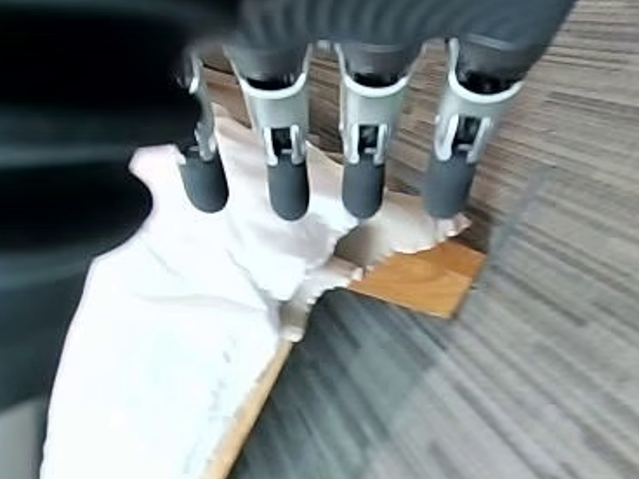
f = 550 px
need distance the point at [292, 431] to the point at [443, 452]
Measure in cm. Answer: roughly 48.1 centimetres
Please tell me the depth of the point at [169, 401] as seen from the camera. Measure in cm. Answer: I'd estimate 76.4 centimetres.
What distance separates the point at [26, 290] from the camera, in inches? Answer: The depth is 2.4 inches.
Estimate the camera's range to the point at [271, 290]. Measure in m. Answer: 0.722 metres, roughly.
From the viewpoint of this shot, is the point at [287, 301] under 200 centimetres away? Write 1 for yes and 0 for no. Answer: 1
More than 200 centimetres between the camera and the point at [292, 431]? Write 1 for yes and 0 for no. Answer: 0
